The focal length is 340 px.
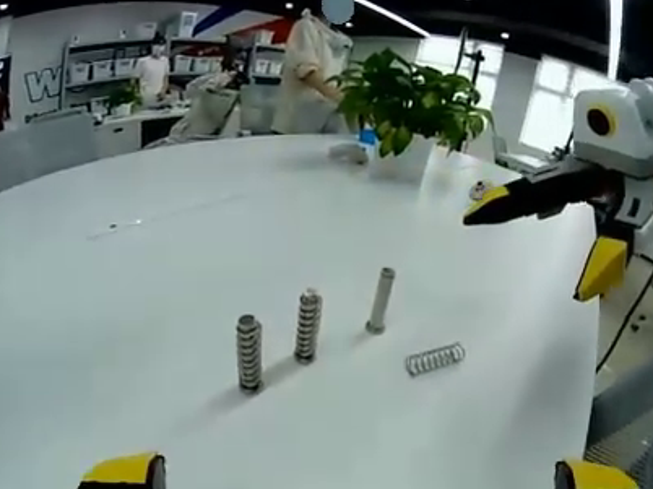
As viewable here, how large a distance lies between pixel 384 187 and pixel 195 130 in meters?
2.079

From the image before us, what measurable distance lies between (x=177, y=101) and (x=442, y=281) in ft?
14.614

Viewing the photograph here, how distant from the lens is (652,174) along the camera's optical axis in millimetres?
168

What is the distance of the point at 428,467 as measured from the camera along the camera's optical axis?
169 mm

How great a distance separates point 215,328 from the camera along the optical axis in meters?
0.268

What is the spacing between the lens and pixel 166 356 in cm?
23.2

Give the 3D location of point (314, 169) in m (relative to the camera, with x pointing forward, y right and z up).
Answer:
(0.826, -0.032, 0.183)

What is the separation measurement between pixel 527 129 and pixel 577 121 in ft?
18.061

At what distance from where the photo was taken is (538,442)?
0.183 metres

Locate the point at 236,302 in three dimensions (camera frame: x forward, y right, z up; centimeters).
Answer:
(30.4, -8.3, -5.1)

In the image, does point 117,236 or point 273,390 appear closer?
point 273,390

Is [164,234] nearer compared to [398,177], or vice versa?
[164,234]

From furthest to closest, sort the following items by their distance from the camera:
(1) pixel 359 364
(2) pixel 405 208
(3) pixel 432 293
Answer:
1. (2) pixel 405 208
2. (3) pixel 432 293
3. (1) pixel 359 364

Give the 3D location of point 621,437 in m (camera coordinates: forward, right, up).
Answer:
(0.175, 0.249, -0.153)

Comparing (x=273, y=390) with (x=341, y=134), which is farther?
(x=341, y=134)

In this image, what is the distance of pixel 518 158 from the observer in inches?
124.74

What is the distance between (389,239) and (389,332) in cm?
21.2

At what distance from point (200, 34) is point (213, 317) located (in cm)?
621.1

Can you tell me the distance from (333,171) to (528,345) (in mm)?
635

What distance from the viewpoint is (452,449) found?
18.1 centimetres

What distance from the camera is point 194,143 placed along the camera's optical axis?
108.0 cm

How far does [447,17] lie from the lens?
4598 mm

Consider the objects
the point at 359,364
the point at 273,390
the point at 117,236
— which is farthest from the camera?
the point at 117,236
